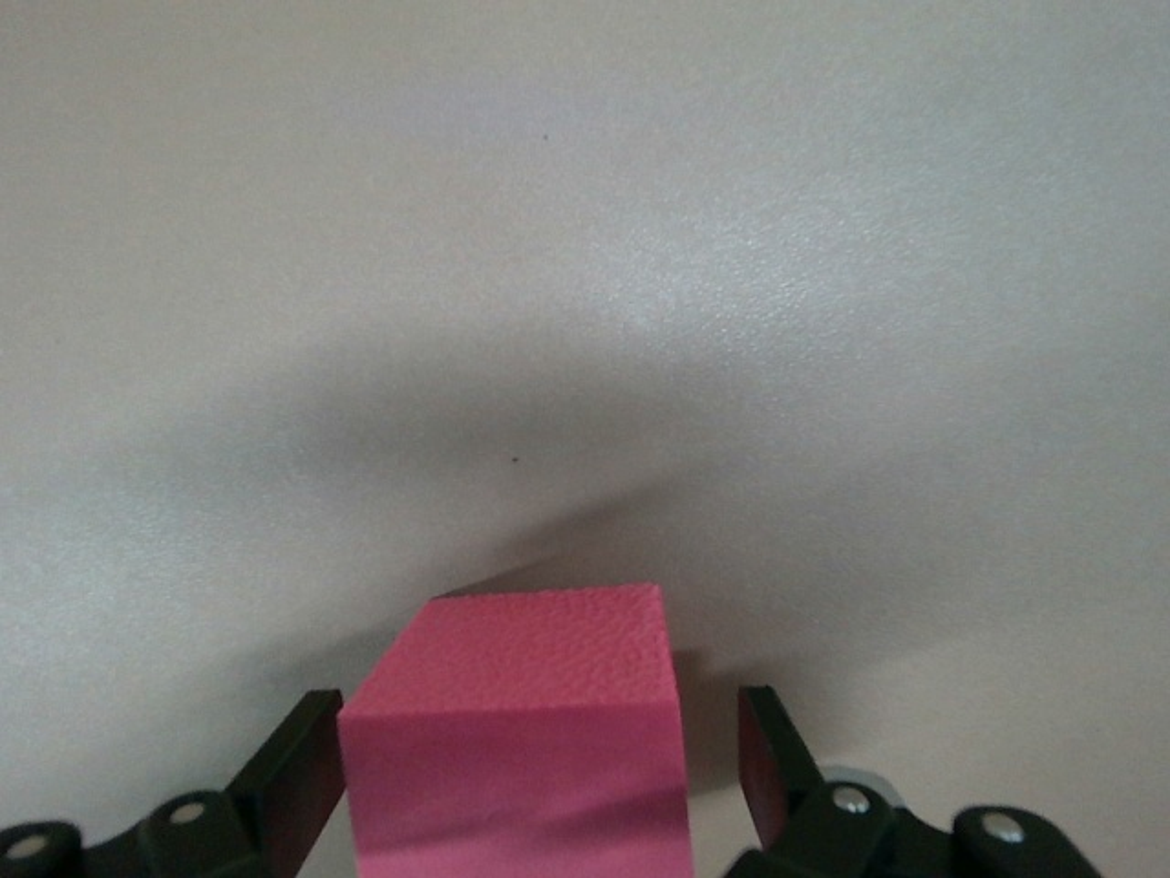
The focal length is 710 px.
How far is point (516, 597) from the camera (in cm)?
17.4
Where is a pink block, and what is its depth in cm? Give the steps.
Location: (514, 730)
Edge pixels: (343, 754), (681, 729)
Span in pixels = √((681 - 343)² + (754 - 729)²) = 339 px
Actual span ≈ 5.8 cm
Distance = focal length · actual span / span in pixels = 710 · 5.8 / 339 = 12.1 cm
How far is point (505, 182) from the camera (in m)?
0.17
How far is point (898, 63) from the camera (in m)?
0.16
